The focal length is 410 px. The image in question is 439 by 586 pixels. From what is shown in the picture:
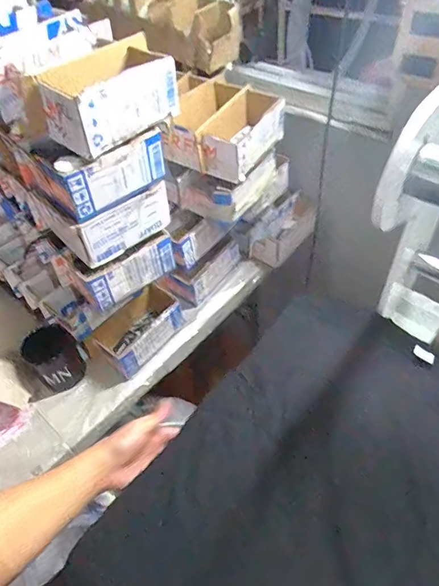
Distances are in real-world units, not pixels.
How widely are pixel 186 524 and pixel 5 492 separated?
20.8 cm

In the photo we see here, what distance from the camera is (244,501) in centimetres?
49.7

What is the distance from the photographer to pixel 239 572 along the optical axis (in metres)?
0.455

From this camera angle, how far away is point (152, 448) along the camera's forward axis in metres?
0.592

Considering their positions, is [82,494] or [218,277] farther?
[218,277]

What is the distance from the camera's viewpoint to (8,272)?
76.0cm

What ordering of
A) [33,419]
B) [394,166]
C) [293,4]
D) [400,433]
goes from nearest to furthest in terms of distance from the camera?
[394,166] < [400,433] < [33,419] < [293,4]

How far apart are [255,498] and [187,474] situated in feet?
0.295

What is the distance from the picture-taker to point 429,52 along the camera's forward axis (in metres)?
0.601

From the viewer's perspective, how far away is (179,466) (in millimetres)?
531

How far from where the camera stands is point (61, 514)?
467 mm

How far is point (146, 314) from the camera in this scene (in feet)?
2.768

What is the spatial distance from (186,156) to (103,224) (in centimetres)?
25.5

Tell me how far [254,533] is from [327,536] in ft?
0.269

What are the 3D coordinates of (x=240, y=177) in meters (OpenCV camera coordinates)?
(0.035, -0.198, 0.709)

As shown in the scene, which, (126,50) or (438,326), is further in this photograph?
(438,326)

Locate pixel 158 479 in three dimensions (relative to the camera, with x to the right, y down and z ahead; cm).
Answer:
(-7.7, 23.8, 52.8)

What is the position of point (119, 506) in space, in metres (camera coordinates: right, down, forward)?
(-0.126, 0.267, 0.520)

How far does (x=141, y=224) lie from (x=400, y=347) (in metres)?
0.431

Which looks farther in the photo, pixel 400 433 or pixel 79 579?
pixel 400 433

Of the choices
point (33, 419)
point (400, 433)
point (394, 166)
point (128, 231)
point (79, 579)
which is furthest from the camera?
point (33, 419)

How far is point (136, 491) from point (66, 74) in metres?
0.535

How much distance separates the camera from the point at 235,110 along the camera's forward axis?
0.756 m
